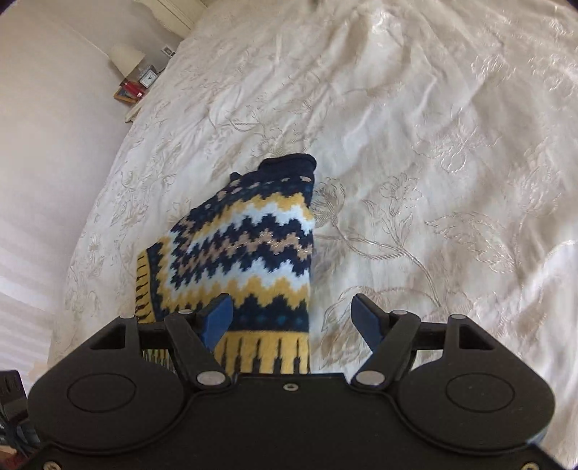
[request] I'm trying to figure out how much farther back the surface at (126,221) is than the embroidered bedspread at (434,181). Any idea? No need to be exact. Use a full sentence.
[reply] The depth of the surface at (126,221) exceeds that of the embroidered bedspread at (434,181) by 25 cm.
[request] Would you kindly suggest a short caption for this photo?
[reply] Zigzag-patterned knitwear near a black gripper
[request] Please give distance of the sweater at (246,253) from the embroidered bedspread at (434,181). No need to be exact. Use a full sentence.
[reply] The vector from the sweater at (246,253) to the embroidered bedspread at (434,181) has a length of 14 cm.
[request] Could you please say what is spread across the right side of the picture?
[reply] A white embroidered bedspread
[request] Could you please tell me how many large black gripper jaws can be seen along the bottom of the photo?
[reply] Two
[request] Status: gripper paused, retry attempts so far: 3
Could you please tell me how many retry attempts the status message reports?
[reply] 3 attempts
